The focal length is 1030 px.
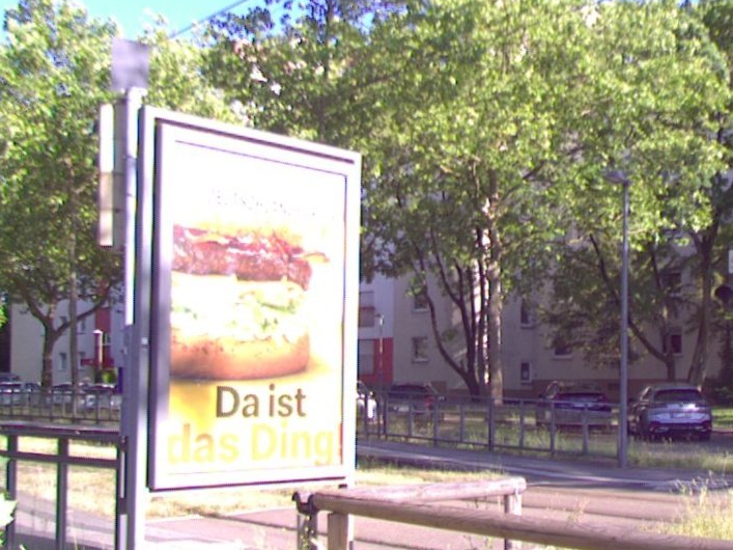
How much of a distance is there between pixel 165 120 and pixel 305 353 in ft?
4.80

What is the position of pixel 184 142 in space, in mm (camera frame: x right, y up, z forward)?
(-946, 670, 5702)

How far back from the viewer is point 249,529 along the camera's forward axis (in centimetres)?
987

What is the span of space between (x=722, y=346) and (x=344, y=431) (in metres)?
43.0

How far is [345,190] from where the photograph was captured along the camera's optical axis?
6373 mm

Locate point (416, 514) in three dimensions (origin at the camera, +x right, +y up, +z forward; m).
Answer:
(0.53, -2.43, 10.66)

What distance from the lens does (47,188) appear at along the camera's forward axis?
35.7 meters

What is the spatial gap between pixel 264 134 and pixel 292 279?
32.1 inches

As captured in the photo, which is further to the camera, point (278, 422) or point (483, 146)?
point (483, 146)

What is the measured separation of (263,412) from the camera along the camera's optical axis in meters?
5.85

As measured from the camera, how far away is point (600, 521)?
9.92 m

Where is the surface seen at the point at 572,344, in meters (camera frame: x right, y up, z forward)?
(9.53, -3.07, 46.96)

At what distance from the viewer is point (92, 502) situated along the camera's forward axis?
11.4m

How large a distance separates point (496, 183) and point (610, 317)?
49.2 ft

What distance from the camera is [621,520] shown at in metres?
10.3

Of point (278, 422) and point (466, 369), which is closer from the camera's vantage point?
point (278, 422)

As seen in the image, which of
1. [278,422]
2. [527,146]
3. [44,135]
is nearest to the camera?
[278,422]

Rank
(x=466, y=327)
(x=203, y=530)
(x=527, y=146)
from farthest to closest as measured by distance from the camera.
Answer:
(x=466, y=327), (x=527, y=146), (x=203, y=530)

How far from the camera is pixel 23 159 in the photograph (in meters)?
30.4

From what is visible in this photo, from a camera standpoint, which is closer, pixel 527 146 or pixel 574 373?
pixel 527 146

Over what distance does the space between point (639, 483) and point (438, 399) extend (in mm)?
5896

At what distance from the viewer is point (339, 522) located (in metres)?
10.2

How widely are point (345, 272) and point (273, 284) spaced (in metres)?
0.53
